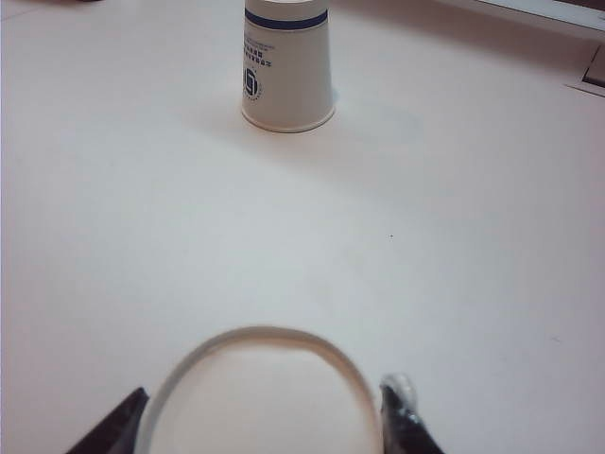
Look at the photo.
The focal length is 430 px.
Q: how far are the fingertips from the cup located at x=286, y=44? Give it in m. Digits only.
0.242
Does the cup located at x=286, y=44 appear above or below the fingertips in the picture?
above
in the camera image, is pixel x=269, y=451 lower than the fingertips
yes
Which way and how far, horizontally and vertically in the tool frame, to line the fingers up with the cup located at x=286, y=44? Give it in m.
left by 0.010, up by 0.035
